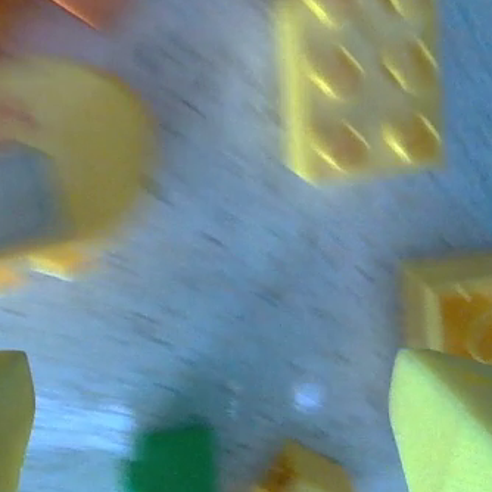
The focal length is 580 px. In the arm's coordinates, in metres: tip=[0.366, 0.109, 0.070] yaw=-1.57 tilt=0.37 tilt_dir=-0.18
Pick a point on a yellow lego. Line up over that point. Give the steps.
Yellow lego: at (355, 25)
Spot straight below the gripper: (194, 278)
Gap right in the image ≈ 0.035 m
Gap up in the image ≈ 0.061 m
Image right, in the arm's axes = (cos(yaw), sin(yaw)) = (cos(-1.57), sin(-1.57)) = (0.001, -1.000)
Image up, in the arm's axes = (-sin(yaw), cos(yaw)) = (1.000, 0.001)
Move = gap right * image right + gap up * image up = 0.035 * (0.001, -1.000) + 0.061 * (1.000, 0.001) = (0.061, -0.035) m
Goal = tip + move = (0.366, 0.109) + (0.061, -0.035) = (0.427, 0.074) m
Distance to move = sqrt(0.061^2 + (-0.035)^2) = 0.070 m
Lined up already (within 0.02 m)? 0.070 >= 0.02, so no
